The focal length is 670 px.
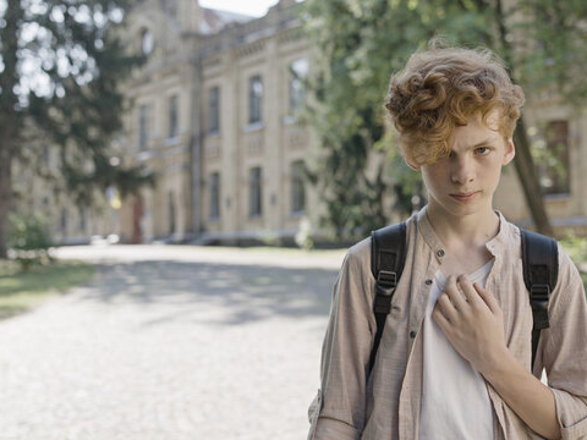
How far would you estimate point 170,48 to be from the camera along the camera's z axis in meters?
38.8

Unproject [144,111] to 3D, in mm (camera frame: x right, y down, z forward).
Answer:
(-9116, -6654, 41761)

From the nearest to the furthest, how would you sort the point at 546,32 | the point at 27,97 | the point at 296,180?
the point at 546,32
the point at 27,97
the point at 296,180

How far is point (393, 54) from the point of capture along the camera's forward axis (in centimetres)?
1234

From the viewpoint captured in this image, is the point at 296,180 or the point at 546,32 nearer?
the point at 546,32

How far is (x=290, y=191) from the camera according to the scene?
103ft

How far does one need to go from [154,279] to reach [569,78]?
32.8 feet

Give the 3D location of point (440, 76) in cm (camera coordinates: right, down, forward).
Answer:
(35, -34, 157)

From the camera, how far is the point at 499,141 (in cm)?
164

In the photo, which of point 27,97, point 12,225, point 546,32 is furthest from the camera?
point 27,97

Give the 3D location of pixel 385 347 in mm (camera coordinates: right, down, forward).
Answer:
(233, 322, 1683)

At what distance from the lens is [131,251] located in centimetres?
3202

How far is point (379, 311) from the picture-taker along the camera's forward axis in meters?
1.67

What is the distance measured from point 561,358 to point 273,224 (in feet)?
98.9

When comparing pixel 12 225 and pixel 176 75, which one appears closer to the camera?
pixel 12 225

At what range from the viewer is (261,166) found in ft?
109

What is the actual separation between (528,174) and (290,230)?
60.3 feet

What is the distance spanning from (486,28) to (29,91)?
16.7m

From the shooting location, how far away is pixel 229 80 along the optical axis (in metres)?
34.8

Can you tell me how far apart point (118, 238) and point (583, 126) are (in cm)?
2958

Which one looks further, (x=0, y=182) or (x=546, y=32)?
(x=0, y=182)

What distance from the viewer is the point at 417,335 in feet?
5.33

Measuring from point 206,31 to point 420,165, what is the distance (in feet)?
134
